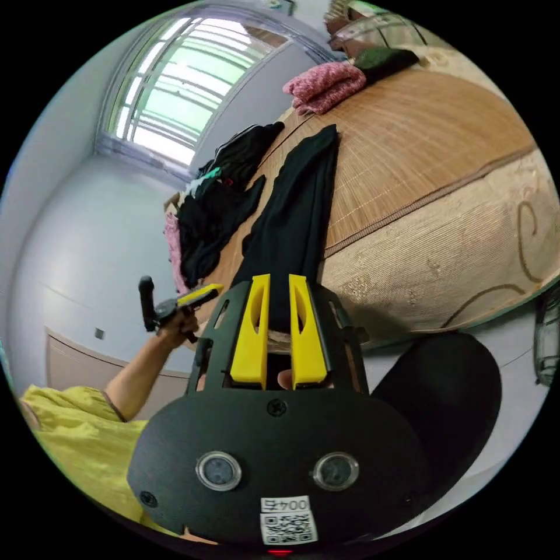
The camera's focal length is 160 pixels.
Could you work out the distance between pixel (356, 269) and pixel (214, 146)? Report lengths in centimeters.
269 centimeters.
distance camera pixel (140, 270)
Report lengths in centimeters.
157 centimeters.
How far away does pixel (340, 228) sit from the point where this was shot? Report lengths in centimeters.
22 centimeters.
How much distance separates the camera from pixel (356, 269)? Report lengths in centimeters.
19 centimeters.
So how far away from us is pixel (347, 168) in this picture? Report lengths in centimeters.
24 centimeters.
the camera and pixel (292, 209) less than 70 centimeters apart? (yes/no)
Yes.
